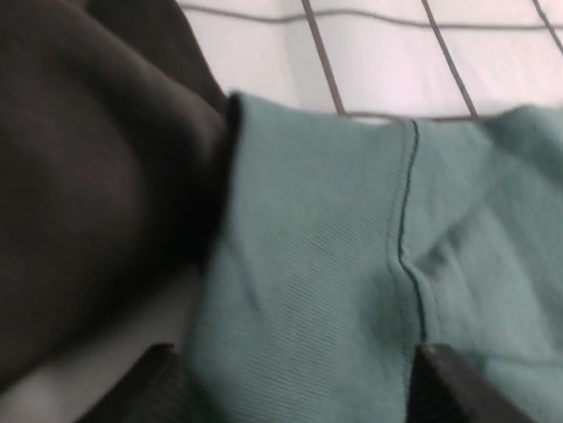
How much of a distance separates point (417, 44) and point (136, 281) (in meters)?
0.139

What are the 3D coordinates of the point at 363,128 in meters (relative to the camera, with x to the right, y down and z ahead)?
(0.024, -0.024, 0.200)

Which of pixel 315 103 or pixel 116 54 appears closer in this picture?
pixel 116 54

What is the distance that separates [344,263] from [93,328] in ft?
0.205

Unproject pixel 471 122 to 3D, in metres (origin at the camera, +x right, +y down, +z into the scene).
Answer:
(0.061, -0.028, 0.220)

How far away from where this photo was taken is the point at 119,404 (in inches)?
3.63

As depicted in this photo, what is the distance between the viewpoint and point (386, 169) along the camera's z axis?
0.194m

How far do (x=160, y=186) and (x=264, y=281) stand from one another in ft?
0.111

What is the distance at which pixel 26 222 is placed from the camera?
128 mm

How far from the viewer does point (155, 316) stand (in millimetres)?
156

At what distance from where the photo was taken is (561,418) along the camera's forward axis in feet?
0.549

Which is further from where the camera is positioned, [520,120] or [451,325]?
[520,120]

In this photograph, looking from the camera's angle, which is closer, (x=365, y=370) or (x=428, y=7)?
(x=365, y=370)

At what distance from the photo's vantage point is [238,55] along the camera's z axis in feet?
0.693

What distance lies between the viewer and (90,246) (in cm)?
13.7

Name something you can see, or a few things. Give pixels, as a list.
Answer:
- ribbed sleeve cuff (314, 242)

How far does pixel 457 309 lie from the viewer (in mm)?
178

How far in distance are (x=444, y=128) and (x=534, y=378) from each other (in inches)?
3.13
